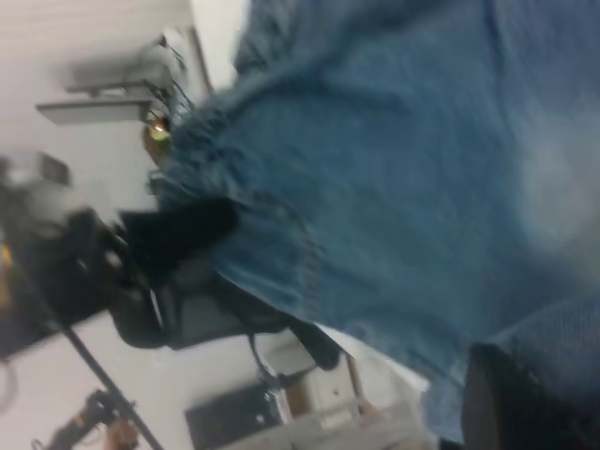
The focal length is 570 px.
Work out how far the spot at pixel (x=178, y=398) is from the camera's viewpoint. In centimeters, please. approximately 293.4 centimeters
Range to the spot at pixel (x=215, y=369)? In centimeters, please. approximately 298.9 centimeters
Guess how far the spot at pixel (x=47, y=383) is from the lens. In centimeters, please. approximately 234.9 centimeters
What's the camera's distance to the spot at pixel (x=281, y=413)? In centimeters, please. approximately 300.4 centimeters
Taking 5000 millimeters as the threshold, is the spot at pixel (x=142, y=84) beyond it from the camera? no
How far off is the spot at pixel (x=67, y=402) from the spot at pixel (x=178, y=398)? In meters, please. approximately 0.655 meters
